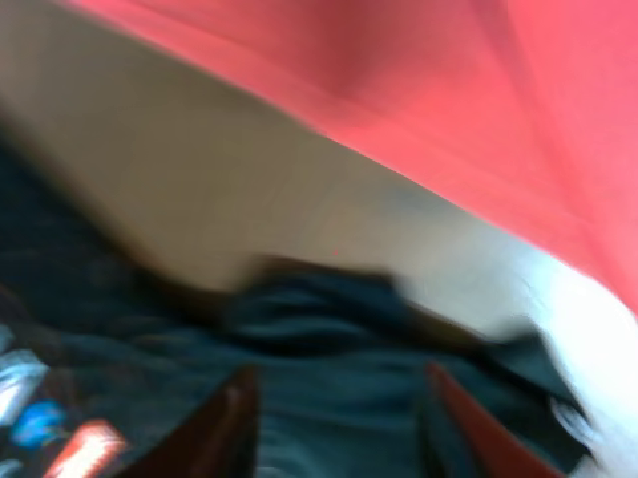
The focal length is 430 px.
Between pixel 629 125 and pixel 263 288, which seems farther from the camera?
pixel 263 288

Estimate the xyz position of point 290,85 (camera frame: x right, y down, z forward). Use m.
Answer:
(-0.012, -0.064, 0.179)

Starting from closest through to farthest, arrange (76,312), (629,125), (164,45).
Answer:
(629,125)
(164,45)
(76,312)

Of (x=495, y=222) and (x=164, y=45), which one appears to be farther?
(x=164, y=45)

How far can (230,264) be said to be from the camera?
0.724 ft

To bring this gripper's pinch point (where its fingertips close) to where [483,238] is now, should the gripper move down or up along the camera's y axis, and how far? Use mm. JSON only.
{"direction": "up", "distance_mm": 35}

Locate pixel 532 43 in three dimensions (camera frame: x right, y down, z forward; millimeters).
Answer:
(72, -66, 142)

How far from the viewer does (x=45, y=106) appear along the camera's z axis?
0.753 feet

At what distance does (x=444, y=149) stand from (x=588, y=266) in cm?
7.0

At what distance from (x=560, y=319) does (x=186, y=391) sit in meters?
0.201

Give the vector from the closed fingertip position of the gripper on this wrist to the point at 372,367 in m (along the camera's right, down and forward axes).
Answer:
(0.023, 0.027, 0.112)

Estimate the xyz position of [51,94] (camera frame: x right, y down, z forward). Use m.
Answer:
(-0.138, -0.075, 0.225)

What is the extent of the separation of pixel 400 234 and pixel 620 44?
10.0 cm

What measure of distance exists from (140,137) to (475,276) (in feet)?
0.560

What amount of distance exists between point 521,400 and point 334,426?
0.095 meters

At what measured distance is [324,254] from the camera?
19.9 centimetres

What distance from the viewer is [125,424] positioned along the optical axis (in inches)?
10.72

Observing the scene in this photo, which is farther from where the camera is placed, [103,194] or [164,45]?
[103,194]

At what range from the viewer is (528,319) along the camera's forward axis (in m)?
0.175

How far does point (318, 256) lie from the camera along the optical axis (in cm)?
20.1

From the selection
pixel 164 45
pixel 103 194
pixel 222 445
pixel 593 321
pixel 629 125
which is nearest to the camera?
pixel 222 445

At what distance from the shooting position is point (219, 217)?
0.700 feet

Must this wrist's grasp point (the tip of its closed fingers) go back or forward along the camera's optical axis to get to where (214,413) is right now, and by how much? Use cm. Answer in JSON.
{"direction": "back", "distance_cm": 2.6}

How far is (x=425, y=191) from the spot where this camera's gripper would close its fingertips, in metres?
0.103

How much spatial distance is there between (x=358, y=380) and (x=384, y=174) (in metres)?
0.103

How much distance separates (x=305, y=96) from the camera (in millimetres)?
178

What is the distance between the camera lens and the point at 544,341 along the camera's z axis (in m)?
0.176
